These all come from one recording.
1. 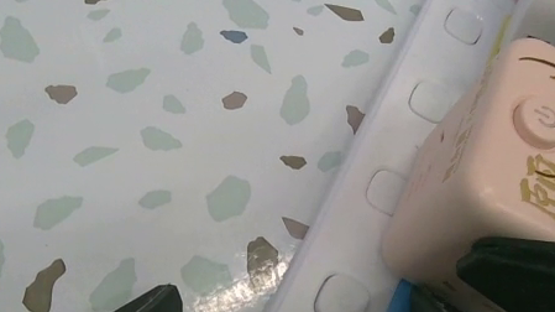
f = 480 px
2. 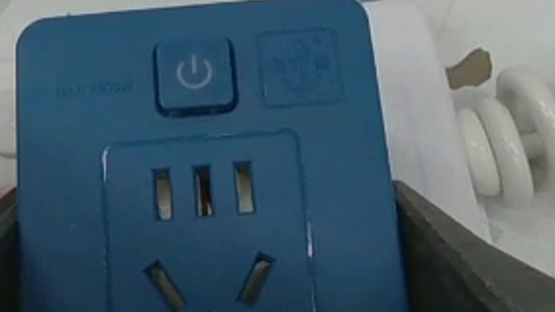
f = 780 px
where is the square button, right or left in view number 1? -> Right.
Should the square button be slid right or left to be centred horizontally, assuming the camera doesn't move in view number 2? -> Right.
